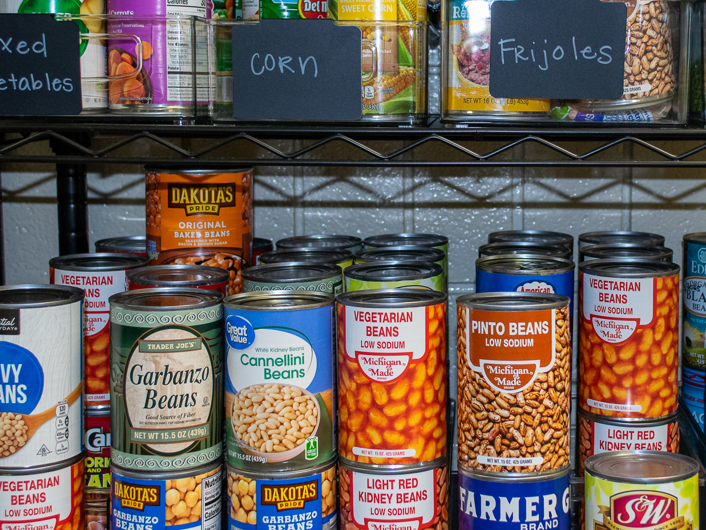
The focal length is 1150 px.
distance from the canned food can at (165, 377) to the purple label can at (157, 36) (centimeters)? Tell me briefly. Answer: About 22.4 cm, straight-line.
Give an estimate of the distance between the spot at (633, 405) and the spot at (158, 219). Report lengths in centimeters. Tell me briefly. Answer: Approximately 35.8 cm.
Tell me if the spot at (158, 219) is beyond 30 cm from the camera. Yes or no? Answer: yes
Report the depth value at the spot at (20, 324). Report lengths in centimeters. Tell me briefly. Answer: Roughly 73.2 cm.
